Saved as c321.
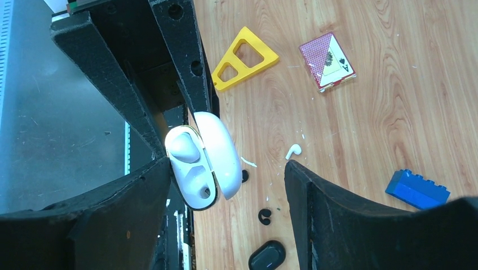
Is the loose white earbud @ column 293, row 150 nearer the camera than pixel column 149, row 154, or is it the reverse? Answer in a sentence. That would be the loose white earbud @ column 293, row 150.
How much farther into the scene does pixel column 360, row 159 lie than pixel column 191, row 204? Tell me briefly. By about 10.3 in.
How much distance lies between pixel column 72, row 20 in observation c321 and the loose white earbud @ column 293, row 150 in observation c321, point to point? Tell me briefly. 14.1 in
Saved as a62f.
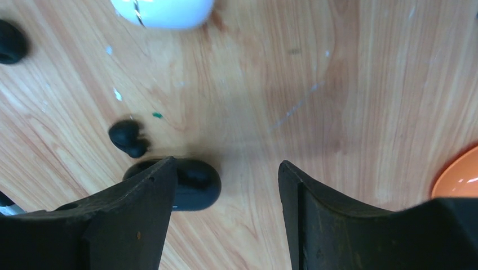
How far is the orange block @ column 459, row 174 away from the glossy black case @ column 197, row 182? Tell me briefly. 6.8 in
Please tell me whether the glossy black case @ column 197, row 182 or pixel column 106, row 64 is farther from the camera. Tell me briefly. Farther: the glossy black case @ column 197, row 182
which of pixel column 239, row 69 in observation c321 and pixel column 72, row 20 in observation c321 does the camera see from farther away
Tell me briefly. Probably pixel column 239, row 69 in observation c321.
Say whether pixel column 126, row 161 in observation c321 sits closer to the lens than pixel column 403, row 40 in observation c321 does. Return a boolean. False
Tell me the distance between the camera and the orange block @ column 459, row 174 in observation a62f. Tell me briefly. About 6.2 in.
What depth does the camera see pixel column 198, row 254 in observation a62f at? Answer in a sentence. Its depth is about 9.4 in.
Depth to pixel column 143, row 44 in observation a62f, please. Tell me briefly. Close to 4.9 in.
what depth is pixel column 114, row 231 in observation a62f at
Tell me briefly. Estimated at 2.9 in.
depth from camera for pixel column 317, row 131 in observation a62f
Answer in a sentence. Pixel column 317, row 131 in observation a62f sits about 6.0 in away.
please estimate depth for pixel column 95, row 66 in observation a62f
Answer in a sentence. I'd estimate 5.2 in.
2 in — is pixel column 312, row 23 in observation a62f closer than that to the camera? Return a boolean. False
